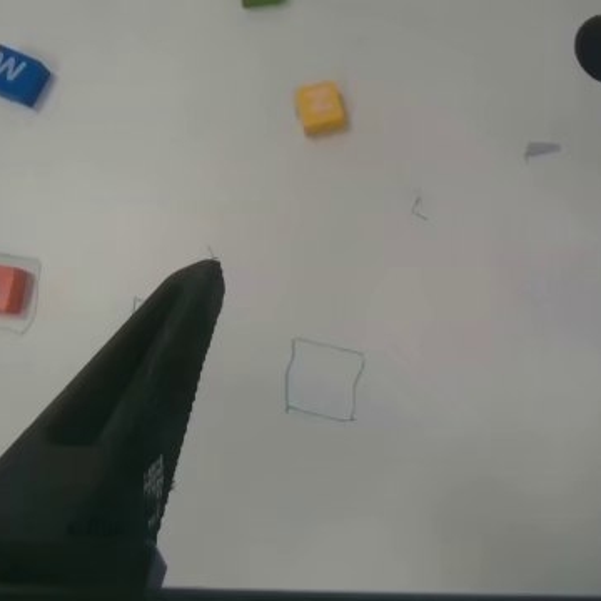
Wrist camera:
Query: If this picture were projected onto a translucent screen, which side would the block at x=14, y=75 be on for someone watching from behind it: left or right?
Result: right
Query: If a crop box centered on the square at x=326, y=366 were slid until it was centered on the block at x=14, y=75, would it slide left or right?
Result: left
